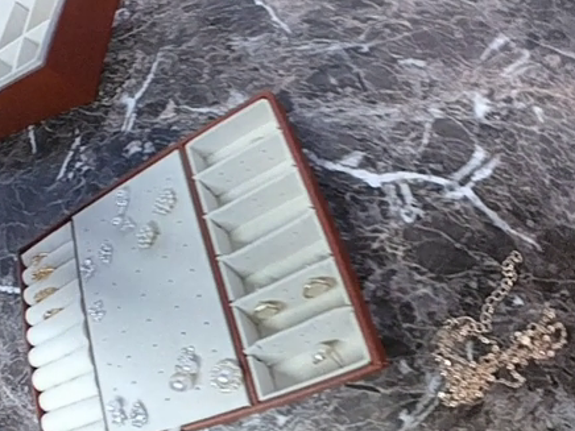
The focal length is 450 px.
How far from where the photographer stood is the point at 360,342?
193 millimetres

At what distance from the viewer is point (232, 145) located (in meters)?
0.24

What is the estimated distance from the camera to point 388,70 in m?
0.24

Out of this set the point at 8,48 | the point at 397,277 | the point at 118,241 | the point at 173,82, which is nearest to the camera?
the point at 397,277

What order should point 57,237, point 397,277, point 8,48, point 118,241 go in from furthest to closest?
1. point 8,48
2. point 57,237
3. point 118,241
4. point 397,277

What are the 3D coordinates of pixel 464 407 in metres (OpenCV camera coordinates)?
(0.081, 0.083, 0.178)

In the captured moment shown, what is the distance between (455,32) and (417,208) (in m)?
0.11

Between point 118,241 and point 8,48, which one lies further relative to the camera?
point 8,48

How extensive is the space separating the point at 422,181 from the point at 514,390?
10.8 centimetres

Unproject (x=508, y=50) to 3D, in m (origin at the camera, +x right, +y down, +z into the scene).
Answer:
(0.124, -0.092, 0.222)

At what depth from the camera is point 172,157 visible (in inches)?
9.96

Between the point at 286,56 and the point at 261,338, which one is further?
the point at 286,56

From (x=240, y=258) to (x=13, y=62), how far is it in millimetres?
358

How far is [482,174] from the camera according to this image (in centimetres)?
20.8

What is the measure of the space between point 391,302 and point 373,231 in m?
0.04

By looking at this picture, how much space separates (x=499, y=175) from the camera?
205mm

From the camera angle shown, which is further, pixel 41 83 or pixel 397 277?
pixel 41 83

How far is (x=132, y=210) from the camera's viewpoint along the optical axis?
252mm

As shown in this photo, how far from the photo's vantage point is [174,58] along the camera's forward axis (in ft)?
1.03

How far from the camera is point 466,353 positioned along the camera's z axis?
18.6 cm

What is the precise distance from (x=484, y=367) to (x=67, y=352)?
228 mm

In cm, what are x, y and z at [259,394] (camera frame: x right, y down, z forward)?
(-1.2, 8.0, 19.1)

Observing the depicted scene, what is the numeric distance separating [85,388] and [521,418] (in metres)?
0.23
